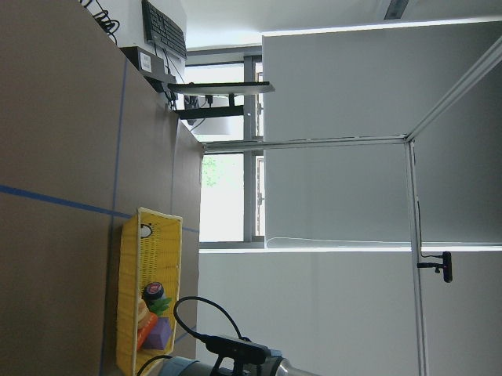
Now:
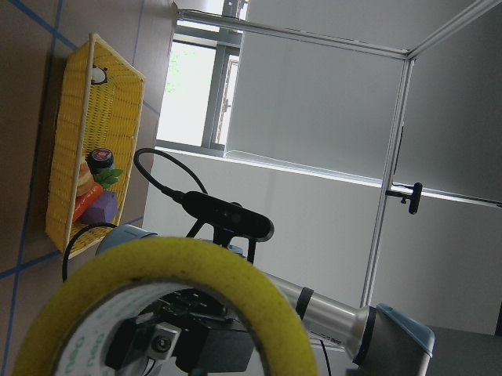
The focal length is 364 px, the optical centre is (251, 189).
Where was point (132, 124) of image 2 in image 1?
[175, 255]
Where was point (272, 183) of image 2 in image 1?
[315, 266]
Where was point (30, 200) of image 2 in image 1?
[104, 341]
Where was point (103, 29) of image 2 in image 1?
[146, 192]
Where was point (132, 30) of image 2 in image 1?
[167, 180]
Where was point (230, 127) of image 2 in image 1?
[266, 219]
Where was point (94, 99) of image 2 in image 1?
[144, 245]
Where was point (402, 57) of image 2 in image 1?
[401, 141]
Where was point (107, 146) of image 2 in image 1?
[158, 279]
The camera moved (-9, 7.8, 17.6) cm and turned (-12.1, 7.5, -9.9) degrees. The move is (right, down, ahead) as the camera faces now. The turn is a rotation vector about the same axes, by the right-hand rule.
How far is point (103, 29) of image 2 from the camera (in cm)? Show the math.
In image 1: (146, 192)
Lens distortion: small
With the camera's turn undone = (146, 192) rotated by (12.1, -7.5, 9.9) degrees = (97, 88)
Shift in y = 88 - 29 = 59 px
Pixels from centre = 88 - 189 = -101 px
Depth = (focal length × move down - pixels from centre × move ahead) / shift = (364 × 7.8 - (-101) × 17.6) / 59 = (2839.2 - (-1777.6)) / 59 = 4616.8 / 59 = 78.3 cm
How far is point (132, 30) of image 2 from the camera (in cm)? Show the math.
In image 1: (167, 180)
Lens distortion: small
With the camera's turn undone = (167, 180) rotated by (12.1, -7.5, 9.9) degrees = (121, 80)
Shift in y = 80 - 30 = 50 px
Pixels from centre = 80 - 189 = -109 px
Depth = (focal length × move down - pixels from centre × move ahead) / shift = (364 × 7.8 - (-109) × 17.6) / 50 = (2839.2 - (-1918.4)) / 50 = 4757.6 / 50 = 95.2 cm
